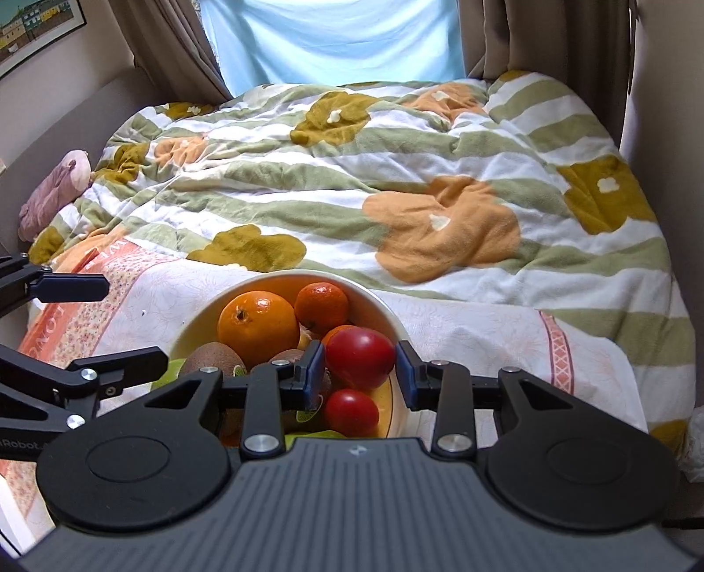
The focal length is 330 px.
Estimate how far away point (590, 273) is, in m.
0.397
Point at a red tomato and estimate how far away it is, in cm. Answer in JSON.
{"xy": [360, 356], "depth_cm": 13.6}
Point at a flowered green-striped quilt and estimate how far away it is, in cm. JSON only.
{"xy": [463, 189], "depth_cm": 58.6}
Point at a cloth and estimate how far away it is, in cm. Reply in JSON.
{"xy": [331, 42], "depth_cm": 112.5}
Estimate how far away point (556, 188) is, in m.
0.520
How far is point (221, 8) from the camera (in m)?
1.052
